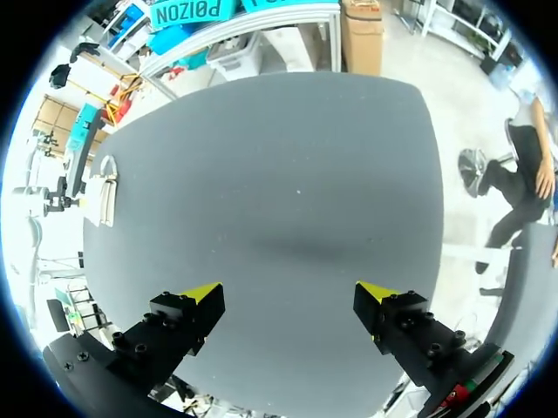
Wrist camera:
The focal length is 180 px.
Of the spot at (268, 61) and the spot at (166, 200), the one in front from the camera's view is the spot at (166, 200).
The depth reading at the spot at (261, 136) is 0.26m.
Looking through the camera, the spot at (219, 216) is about 0.26m away.
